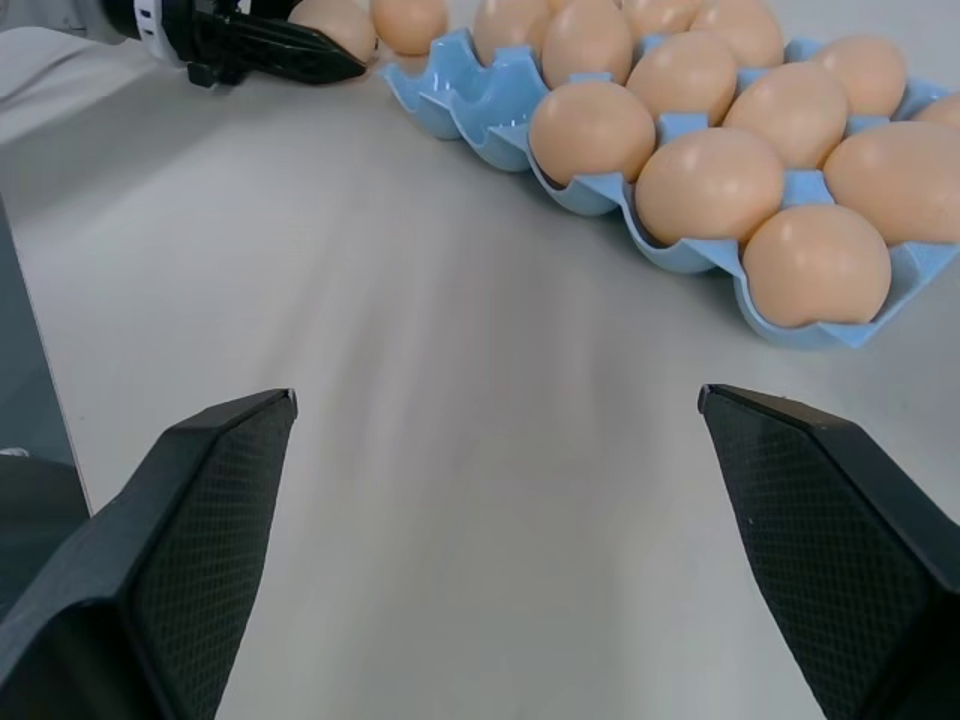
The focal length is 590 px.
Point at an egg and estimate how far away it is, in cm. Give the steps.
Pixel: (591, 128)
Edges: (529, 135), (654, 129)
Apparent span = √((654 − 529)² + (135 − 129)²) = 125 px
Physical span ≈ 4.6 cm
Depth = focal length × physical span / apparent span = 590 × 4.6 / 125 = 21.7 cm
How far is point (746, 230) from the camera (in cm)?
18.7
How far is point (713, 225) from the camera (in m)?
0.187
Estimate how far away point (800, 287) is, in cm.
17.1
